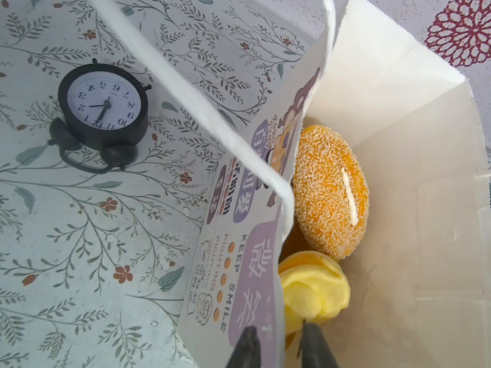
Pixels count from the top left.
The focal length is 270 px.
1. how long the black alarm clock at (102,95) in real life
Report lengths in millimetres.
Roughly 120 mm.
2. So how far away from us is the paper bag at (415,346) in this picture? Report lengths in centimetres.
Roughly 17.0 cm.
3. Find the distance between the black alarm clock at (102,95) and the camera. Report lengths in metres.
Roughly 0.310 m.
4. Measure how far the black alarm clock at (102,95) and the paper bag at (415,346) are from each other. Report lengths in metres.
Roughly 0.377 m.
